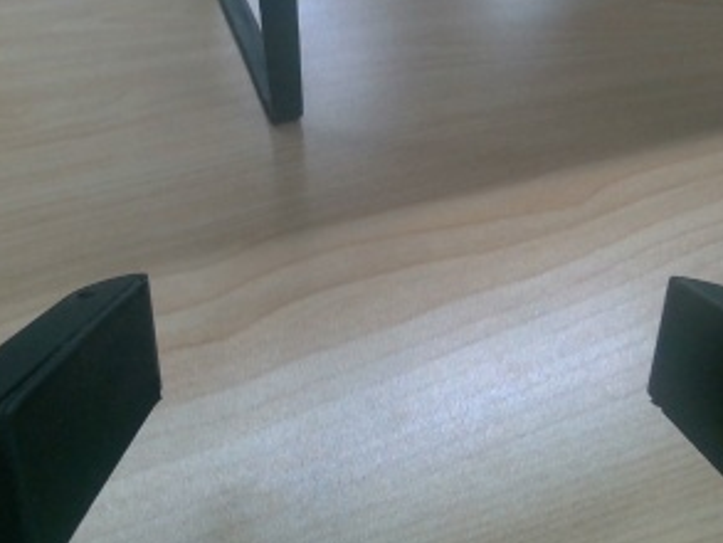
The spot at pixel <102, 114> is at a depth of 21.2 cm.
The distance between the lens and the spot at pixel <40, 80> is 22.4 cm.
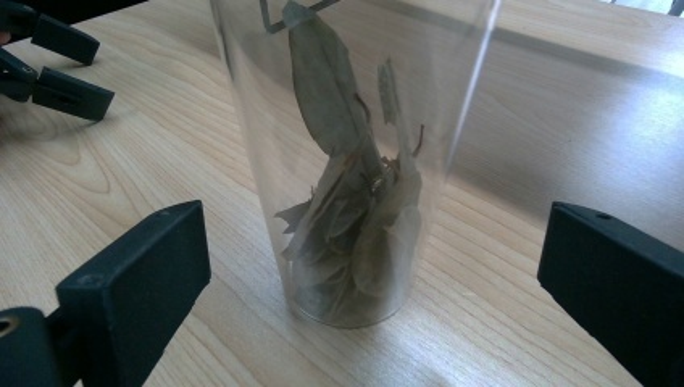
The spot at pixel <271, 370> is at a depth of 13.7 cm.
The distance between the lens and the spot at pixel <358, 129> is 8.5 cm.
